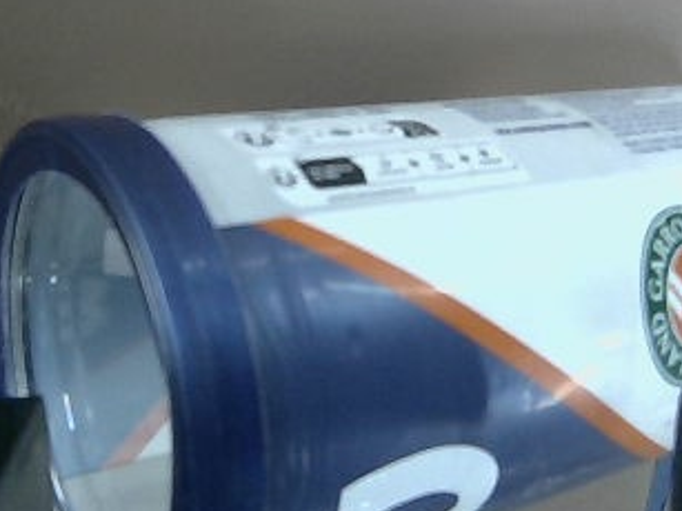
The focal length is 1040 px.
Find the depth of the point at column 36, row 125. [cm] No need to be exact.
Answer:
~15 centimetres.
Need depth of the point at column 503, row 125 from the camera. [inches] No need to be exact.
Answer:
~7 inches.
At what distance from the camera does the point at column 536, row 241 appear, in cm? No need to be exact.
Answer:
~16 centimetres.
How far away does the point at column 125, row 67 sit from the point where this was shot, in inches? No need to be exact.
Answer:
~7 inches.
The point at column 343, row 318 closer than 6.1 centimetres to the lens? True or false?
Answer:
False.
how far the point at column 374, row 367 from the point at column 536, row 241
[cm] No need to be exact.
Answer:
~4 centimetres.
